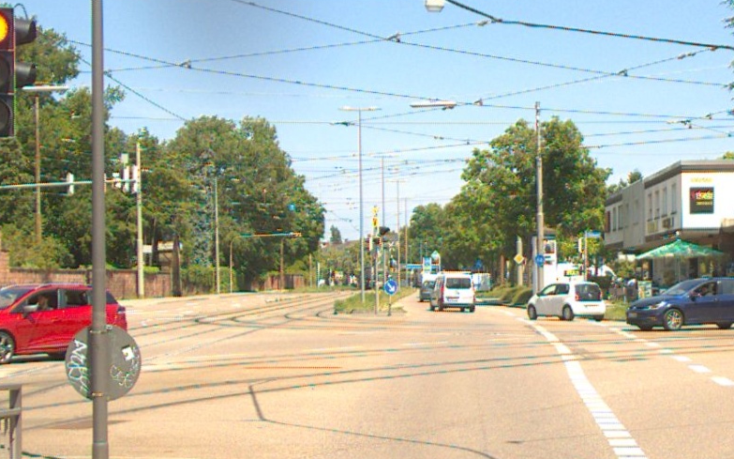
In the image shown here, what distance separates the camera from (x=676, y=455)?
12.9 meters

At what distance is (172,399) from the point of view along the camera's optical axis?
1958cm

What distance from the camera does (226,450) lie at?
46.0 feet

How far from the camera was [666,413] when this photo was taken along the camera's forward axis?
16.9 metres

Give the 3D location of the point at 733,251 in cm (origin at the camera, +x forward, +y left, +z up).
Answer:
(7597, -1865, -100)

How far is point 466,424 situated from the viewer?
16.0m

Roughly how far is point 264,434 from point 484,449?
2.58m

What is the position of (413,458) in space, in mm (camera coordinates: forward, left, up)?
(13157, -413, -1898)

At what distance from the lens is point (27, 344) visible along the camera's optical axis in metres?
29.4

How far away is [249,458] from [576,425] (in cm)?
408

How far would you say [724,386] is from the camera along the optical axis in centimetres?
2086

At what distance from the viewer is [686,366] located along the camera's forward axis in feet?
82.2

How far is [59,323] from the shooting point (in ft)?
98.5

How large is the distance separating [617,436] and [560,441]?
68cm

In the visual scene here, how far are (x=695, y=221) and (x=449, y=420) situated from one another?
6166 cm

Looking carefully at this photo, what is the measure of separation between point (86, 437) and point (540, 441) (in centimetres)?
446

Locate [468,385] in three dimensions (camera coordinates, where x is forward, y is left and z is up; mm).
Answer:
(21774, -1465, -2141)

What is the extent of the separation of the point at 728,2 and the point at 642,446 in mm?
55010
